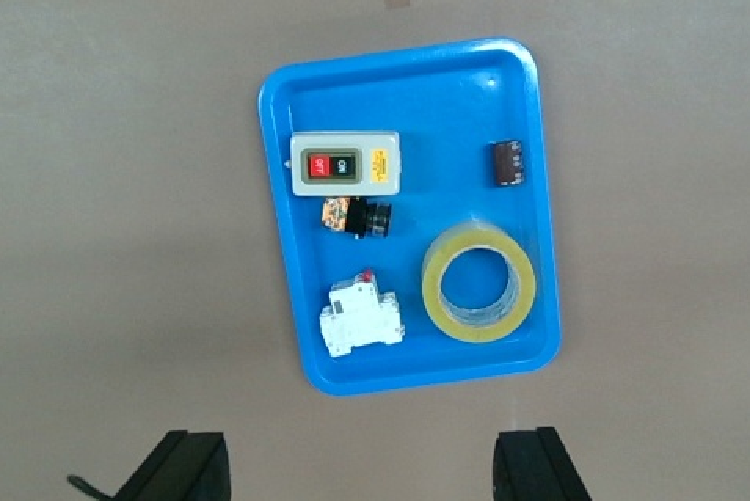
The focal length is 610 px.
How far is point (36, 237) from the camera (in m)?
0.62
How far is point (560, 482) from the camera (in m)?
0.17
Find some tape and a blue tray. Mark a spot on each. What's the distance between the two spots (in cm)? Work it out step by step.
Tape: at (484, 324), depth ≈ 60.9 cm
Blue tray: at (452, 99), depth ≈ 59.9 cm
Offset in the image plane ≈ 22.5 cm
Depth offset = 60.9 - 59.9 = 1.0 cm
Total distance = √(offset in the image plane² + depth offset²) = √(22.5² + 1.0²) = 22.5 cm
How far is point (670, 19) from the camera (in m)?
0.59
